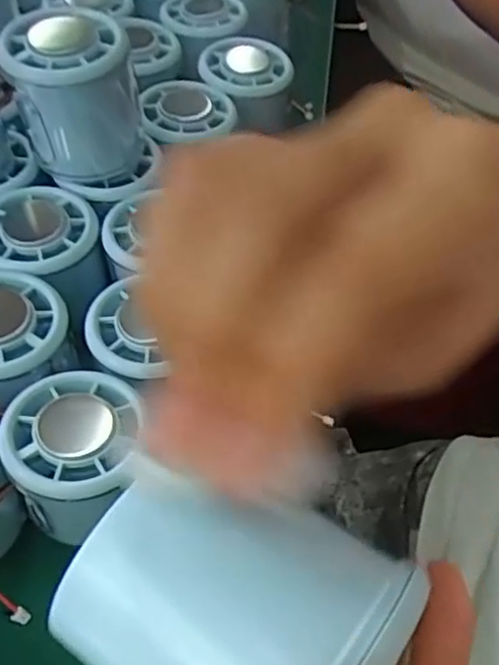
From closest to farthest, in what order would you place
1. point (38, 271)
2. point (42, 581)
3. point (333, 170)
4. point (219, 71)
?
point (333, 170)
point (42, 581)
point (38, 271)
point (219, 71)

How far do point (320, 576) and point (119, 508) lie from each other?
0.04 meters

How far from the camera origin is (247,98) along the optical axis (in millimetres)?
414

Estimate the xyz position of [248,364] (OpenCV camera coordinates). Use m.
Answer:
(0.000, 0.006, 0.119)

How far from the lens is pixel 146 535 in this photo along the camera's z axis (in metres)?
0.12

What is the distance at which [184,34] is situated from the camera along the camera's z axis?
1.479ft

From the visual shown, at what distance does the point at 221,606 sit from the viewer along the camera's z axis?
11.3 centimetres

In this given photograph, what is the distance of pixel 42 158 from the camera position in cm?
34.9

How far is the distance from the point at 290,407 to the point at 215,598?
3.6 cm

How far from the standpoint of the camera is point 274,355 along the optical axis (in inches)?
4.68

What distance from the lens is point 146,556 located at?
116mm

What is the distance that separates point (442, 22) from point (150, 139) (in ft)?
1.34

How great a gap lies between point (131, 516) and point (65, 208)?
254 millimetres

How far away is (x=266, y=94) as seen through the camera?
419mm

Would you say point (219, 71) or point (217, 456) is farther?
point (219, 71)

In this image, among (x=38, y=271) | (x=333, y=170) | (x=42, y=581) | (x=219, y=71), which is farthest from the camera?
(x=219, y=71)

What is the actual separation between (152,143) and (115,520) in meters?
0.30

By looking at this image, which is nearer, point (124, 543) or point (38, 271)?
point (124, 543)

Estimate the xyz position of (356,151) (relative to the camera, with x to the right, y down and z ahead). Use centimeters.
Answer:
(2.2, -3.6, 14.0)

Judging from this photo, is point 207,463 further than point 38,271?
No

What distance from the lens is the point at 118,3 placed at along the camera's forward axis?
471 mm

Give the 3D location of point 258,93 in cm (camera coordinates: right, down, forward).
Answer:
(0.7, -13.8, 41.8)

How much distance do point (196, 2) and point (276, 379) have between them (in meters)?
0.42
